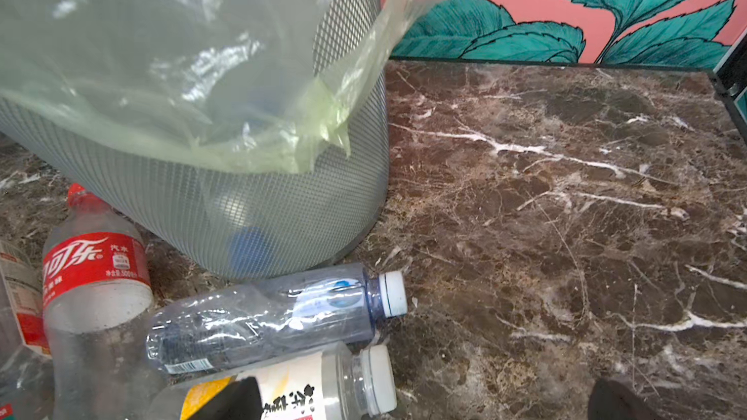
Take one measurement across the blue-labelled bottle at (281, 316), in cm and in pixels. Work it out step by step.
True size ≈ 18.2 cm
Endpoints: (146, 345), (404, 291)
Size in the image = √((404 - 146)² + (345 - 291)²) = 264 px
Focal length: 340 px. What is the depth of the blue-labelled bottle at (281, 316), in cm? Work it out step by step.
Distance = focal length × true size / size in the image = 340 × 18.2 / 264 = 23.4 cm
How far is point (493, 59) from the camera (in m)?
0.493
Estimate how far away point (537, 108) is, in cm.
42.3
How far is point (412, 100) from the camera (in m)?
0.435
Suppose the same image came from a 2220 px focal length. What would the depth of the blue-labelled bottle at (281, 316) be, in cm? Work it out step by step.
Distance = focal length × true size / size in the image = 2220 × 18.2 / 264 = 153.0 cm
